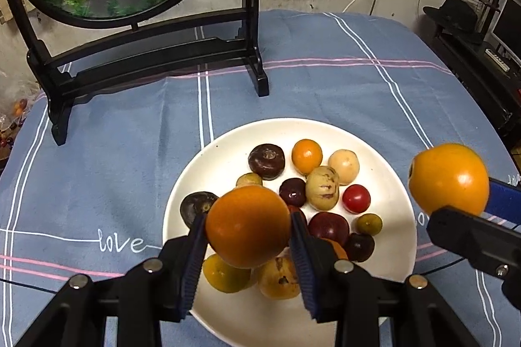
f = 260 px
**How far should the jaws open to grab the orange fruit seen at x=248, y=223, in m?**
~0.037m

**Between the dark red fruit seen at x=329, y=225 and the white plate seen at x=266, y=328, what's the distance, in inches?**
~4.4in

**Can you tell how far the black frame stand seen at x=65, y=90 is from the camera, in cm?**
~34.5cm

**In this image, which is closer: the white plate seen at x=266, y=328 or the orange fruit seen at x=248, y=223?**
the orange fruit

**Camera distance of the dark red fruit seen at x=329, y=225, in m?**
~0.213m

